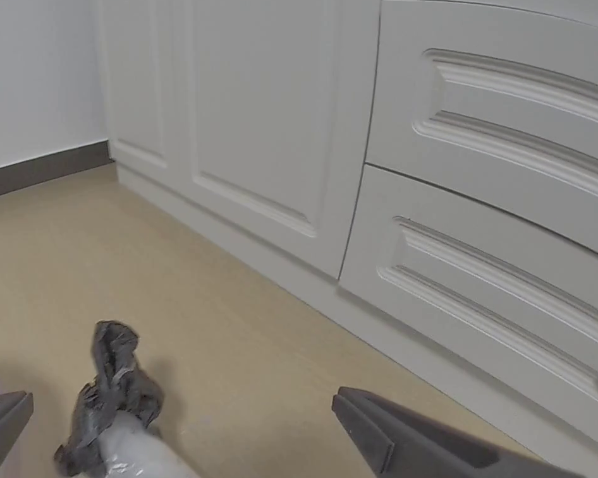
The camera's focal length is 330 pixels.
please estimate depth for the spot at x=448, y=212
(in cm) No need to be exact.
36 centimeters.
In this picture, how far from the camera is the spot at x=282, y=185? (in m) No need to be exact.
0.50 meters.
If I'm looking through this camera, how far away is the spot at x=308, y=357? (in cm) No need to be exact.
47 centimeters.
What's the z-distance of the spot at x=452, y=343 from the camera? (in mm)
399 millimeters.
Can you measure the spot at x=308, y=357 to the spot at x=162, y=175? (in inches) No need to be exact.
20 inches.
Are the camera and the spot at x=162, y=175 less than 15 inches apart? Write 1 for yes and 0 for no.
0
